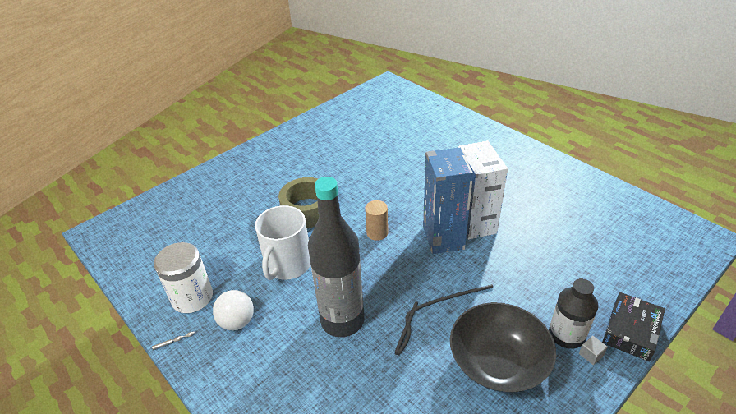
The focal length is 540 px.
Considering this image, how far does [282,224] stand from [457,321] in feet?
1.234

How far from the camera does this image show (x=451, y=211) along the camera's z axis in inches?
37.94

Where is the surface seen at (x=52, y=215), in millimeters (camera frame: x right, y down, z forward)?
(-1454, 40, 2492)

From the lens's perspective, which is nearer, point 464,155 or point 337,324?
point 337,324

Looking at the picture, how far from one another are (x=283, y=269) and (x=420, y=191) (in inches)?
14.13

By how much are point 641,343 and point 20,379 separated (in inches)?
76.87

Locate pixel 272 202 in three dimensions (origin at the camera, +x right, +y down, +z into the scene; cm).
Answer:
(-20.6, -1.0, 116.4)

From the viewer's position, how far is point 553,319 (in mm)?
865

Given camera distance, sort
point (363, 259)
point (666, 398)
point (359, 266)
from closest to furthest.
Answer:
point (359, 266) → point (363, 259) → point (666, 398)

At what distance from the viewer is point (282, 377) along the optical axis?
85.0cm

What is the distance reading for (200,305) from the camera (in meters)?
0.946

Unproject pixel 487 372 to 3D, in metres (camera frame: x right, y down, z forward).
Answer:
(0.185, 0.257, 0.837)

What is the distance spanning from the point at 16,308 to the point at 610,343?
2.146 m

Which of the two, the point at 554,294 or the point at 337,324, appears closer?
the point at 337,324

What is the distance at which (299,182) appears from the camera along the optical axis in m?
1.134

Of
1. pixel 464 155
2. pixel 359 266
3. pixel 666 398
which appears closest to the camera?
pixel 359 266

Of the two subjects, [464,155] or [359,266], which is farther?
[464,155]

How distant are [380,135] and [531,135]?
1696 mm

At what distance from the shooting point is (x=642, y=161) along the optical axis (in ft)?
8.552

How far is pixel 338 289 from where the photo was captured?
818 millimetres

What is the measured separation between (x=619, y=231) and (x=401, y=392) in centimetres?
55.3

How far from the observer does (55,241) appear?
7.759 ft

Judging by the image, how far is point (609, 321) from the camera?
0.891 m
